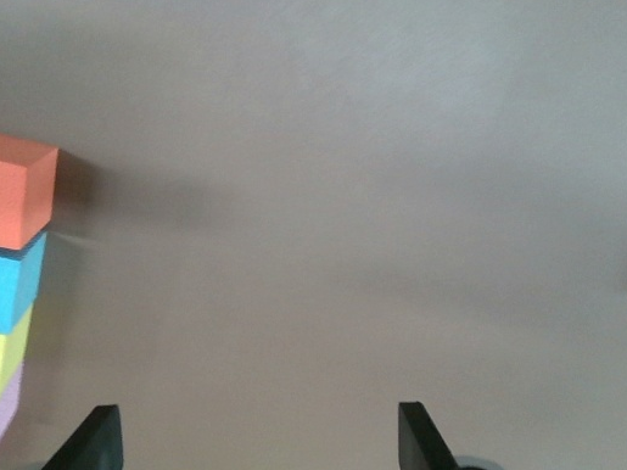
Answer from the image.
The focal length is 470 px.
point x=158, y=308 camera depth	40.6cm
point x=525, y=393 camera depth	53.0cm
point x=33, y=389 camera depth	41.1cm
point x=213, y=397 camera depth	45.3cm
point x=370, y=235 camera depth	41.9cm
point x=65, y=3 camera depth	30.9cm
